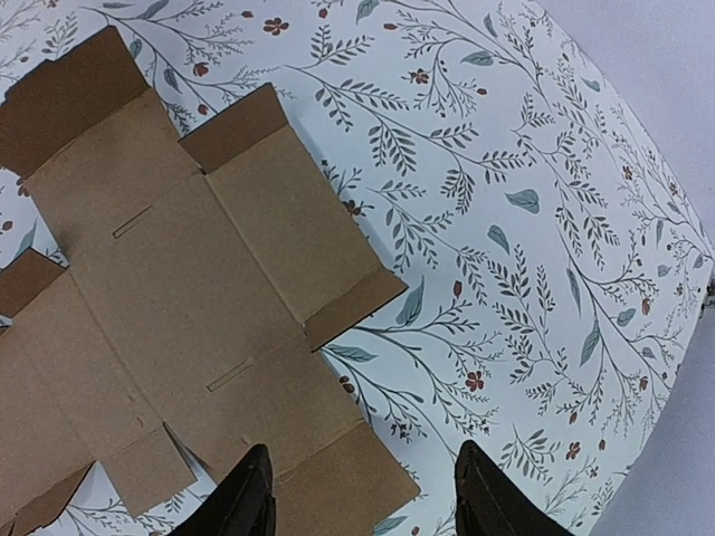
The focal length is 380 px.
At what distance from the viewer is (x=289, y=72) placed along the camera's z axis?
22.4cm

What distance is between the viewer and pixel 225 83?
214 mm

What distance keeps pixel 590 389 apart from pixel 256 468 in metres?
0.29

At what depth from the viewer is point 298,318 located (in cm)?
21.3

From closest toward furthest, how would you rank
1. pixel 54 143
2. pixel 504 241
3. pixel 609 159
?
1. pixel 54 143
2. pixel 504 241
3. pixel 609 159

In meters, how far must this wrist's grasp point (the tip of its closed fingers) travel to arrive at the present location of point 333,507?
0.12

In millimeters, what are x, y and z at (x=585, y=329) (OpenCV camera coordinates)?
(181, 51, 265)

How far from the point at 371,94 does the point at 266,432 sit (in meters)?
0.22

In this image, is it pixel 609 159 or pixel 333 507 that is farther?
pixel 609 159

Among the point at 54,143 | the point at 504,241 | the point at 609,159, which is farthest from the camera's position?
the point at 609,159

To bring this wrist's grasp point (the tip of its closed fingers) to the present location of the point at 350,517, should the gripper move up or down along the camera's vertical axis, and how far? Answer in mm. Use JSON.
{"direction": "down", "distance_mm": 80}

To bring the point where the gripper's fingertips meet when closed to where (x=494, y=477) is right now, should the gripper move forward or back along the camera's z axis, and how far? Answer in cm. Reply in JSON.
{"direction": "back", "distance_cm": 2.2}

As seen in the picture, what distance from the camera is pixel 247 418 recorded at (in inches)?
7.96

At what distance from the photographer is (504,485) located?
0.07m

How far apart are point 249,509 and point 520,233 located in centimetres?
24.3

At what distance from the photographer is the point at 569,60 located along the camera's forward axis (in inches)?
11.31

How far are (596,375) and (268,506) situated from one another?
286 mm

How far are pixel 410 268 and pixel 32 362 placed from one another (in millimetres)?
250

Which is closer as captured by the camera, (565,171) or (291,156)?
(291,156)

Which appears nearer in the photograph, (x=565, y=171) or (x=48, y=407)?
(x=48, y=407)

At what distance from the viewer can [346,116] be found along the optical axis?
0.23 m

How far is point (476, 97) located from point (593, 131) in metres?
0.13

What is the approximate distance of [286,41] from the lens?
225mm

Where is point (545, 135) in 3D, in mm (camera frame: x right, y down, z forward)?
(150, -104, 269)

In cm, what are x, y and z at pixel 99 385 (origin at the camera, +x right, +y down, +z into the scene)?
(-15.5, 7.2, 18.3)

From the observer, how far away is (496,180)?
0.831ft

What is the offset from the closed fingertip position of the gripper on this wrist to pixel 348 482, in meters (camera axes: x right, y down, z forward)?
(-0.007, 0.067, 0.093)
